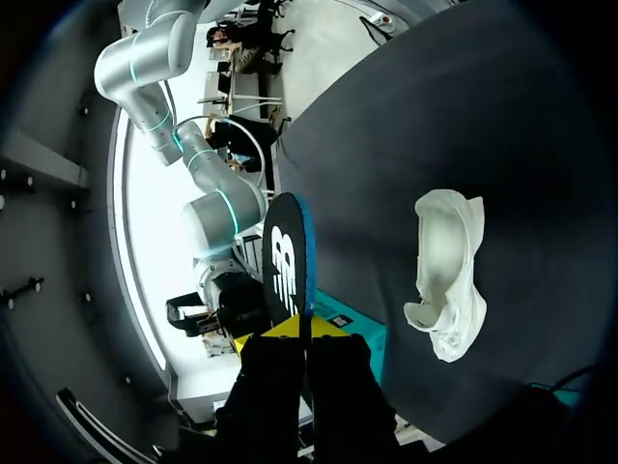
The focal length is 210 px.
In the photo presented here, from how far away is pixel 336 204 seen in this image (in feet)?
1.838

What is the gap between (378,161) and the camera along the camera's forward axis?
0.396m

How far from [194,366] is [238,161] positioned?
345.1cm

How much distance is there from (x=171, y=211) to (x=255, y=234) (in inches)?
53.08

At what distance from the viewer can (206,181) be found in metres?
0.397

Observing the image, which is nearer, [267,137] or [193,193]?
[267,137]

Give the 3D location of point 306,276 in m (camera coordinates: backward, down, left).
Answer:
(-0.111, 0.022, 0.000)

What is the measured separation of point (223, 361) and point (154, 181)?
3.181 meters

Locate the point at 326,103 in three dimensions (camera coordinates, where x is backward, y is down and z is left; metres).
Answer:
(-0.502, -0.388, -0.057)

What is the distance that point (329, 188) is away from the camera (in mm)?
577

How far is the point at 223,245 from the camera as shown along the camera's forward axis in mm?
370

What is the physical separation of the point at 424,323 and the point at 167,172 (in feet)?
10.826

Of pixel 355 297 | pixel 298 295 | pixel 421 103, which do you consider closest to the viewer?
pixel 298 295

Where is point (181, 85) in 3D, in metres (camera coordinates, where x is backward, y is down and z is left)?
(-2.223, -2.562, 2.135)

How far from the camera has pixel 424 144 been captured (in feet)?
0.947

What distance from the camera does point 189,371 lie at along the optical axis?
2.646 metres

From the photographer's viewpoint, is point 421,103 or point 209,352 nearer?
point 421,103

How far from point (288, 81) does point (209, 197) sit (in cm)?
284.1

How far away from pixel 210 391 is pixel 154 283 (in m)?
1.957

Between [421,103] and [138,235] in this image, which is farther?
[138,235]

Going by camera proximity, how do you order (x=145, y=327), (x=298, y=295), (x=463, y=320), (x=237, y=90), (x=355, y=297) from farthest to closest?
(x=237, y=90) > (x=145, y=327) > (x=355, y=297) > (x=463, y=320) > (x=298, y=295)

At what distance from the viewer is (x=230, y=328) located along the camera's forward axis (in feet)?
0.749

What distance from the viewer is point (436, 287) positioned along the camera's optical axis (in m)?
0.262
